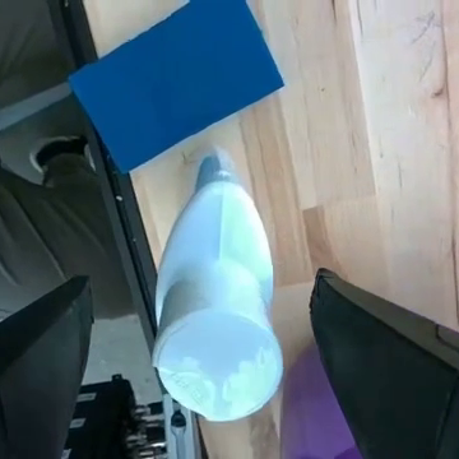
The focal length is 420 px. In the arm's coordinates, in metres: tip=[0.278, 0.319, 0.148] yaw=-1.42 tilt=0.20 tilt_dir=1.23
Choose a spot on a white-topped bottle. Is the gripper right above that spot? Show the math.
White-topped bottle: at (217, 296)
Spot straight below the gripper: (208, 298)
Error right in the picture ≈ 0.003 m
Error up in the picture ≈ 0.009 m
Picture right, in the arm's axes = (cos(yaw), sin(yaw)) = (cos(-1.42), sin(-1.42)) = (0.150, -0.989)
Picture up, in the arm's axes = (-sin(yaw), cos(yaw)) = (0.989, 0.150)
Move = error right × picture right + error up × picture up = 0.003 × (0.150, -0.989) + 0.009 × (0.989, 0.150) = (0.009, -0.002) m
New position = tip + move = (0.278, 0.319) + (0.009, -0.002) = (0.287, 0.317) m
Length of the move = √(0.009² + (-0.002)²) = 0.009 m
Lined up (within 0.02 m)? 0.009 < 0.02, so yes
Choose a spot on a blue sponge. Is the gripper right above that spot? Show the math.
Blue sponge: at (176, 80)
Spot straight below the gripper: (208, 298)
Error right in the picture ≈ -0.031 m
Error up in the picture ≈ 0.064 m
Picture right, in the arm's axes = (cos(yaw), sin(yaw)) = (cos(-1.42), sin(-1.42)) = (0.150, -0.989)
Picture up, in the arm's axes = (-sin(yaw), cos(yaw)) = (0.989, 0.150)
Move = error right × picture right + error up × picture up = -0.031 × (0.150, -0.989) + 0.064 × (0.989, 0.150) = (0.059, 0.040) m
New position = tip + move = (0.278, 0.319) + (0.059, 0.040) = (0.337, 0.359) m
Length of the move = √(0.059² + 0.040²) = 0.071 m
Lined up (within 0.02 m)? 0.071 ≥ 0.02, so no
